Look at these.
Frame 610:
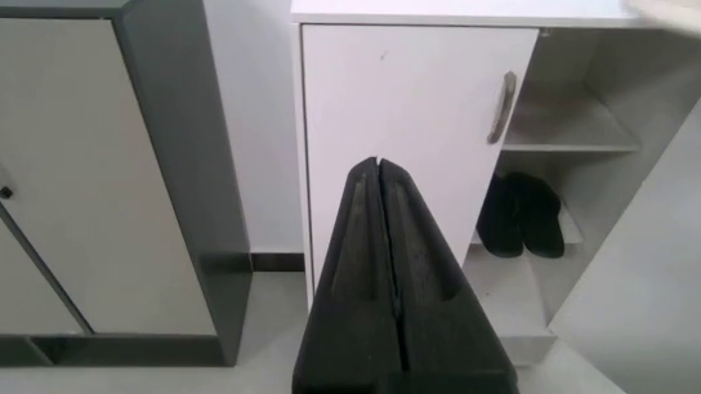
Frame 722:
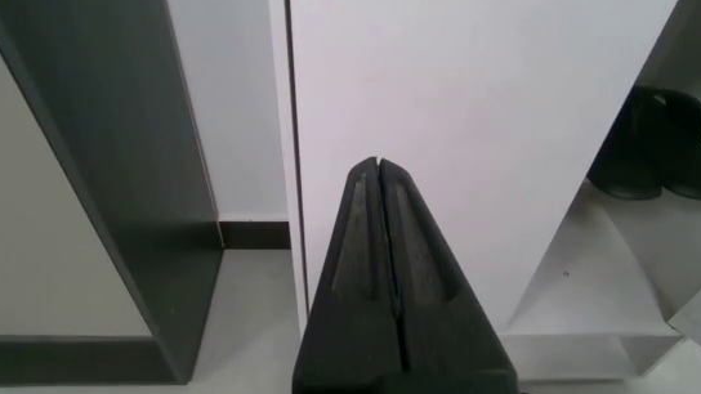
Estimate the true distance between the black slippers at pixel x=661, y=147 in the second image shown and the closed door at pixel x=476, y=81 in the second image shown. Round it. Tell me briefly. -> Somewhere around 33cm.
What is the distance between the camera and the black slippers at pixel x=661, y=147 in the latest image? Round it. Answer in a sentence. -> It's 51cm away.
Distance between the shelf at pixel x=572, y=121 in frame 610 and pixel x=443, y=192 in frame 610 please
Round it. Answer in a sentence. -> It's about 29cm.
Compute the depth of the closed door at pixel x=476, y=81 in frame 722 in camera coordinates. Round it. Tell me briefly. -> 33cm or so.
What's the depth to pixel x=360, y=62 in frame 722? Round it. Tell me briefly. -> Around 31cm.
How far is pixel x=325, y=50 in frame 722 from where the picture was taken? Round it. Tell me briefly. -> Maybe 31cm.
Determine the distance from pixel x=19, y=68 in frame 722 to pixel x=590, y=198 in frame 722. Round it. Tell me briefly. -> About 84cm apart.
